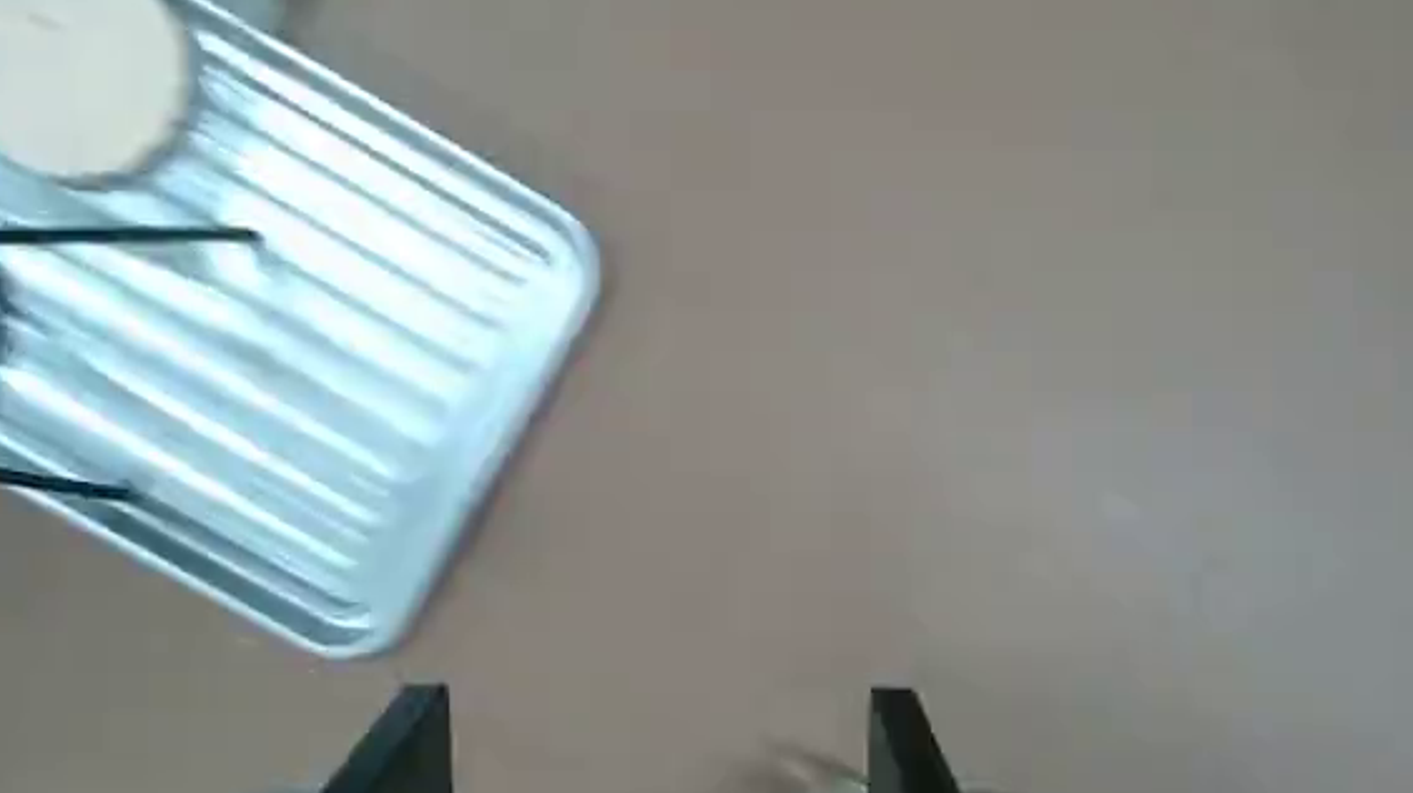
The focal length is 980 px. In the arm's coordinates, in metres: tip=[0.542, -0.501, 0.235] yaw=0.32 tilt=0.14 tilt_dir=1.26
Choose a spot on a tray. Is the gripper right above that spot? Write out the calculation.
Tray: at (287, 442)
Going straight down, the gripper lands at: (656, 522)
Offset right in the image ≈ -0.145 m
Offset up in the image ≈ 0.034 m
Image right, in the arm's axes = (cos(yaw), sin(yaw)) = (cos(0.32), sin(0.32)) = (0.949, 0.315)
Image up, in the arm's axes = (-sin(yaw), cos(yaw)) = (-0.315, 0.949)
Move = offset right × image right + offset up × image up = -0.145 × (0.949, 0.315) + 0.034 × (-0.315, 0.949) = (-0.148, -0.013) m
New position = tip + move = (0.542, -0.501) + (-0.148, -0.013) = (0.394, -0.514) m
Distance to move = √((-0.148)² + (-0.013)²) = 0.149 m
Lined up (within 0.02 m)? 0.149 ≥ 0.02, so no
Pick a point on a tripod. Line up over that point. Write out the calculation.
Tripod: at (119, 237)
Going straight down, the gripper lands at: (656, 522)
Offset right in the image ≈ -0.207 m
Offset up in the image ≈ 0.115 m
Image right, in the arm's axes = (cos(yaw), sin(yaw)) = (cos(0.32), sin(0.32)) = (0.949, 0.315)
Image up, in the arm's axes = (-sin(yaw), cos(yaw)) = (-0.315, 0.949)
Move = offset right × image right + offset up × image up = -0.207 × (0.949, 0.315) + 0.115 × (-0.315, 0.949) = (-0.233, 0.044) m
New position = tip + move = (0.542, -0.501) + (-0.233, 0.044) = (0.309, -0.457) m
Distance to move = √((-0.233)² + 0.044²) = 0.237 m
Lined up before the move (within 0.02 m)? 0.237 ≥ 0.02, so no
